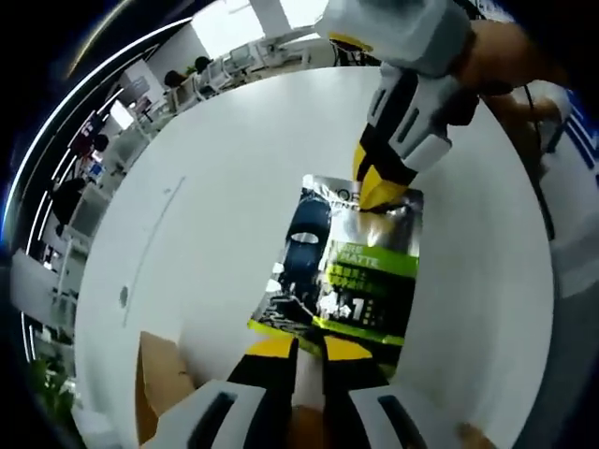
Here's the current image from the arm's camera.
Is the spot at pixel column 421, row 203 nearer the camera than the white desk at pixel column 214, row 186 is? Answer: yes
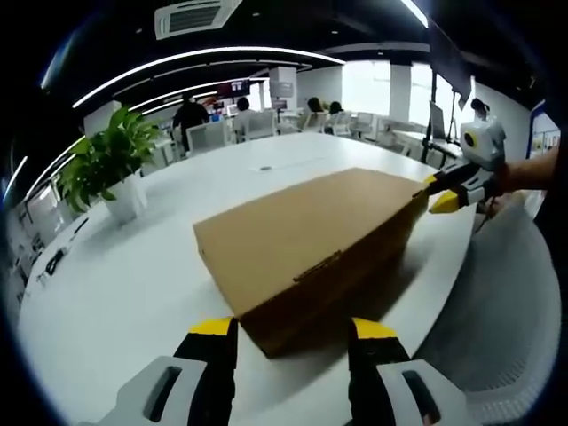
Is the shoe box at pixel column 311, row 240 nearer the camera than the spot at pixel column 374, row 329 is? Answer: no
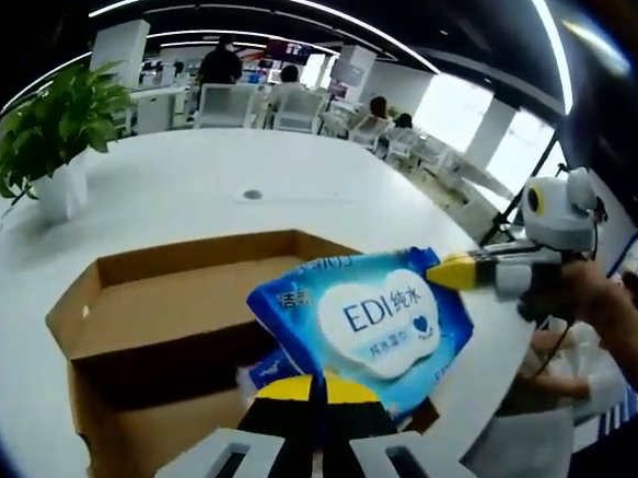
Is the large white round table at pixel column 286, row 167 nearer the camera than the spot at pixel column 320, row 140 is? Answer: yes
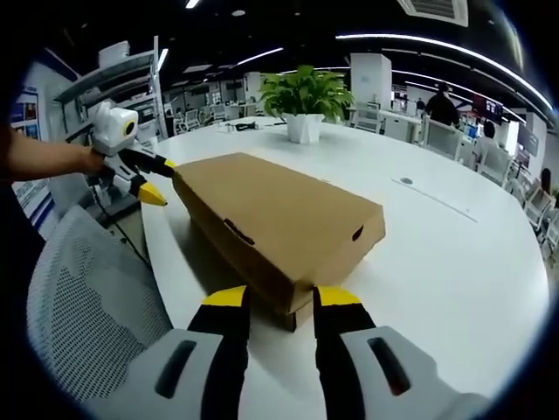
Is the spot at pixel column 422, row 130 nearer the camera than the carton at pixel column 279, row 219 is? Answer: no
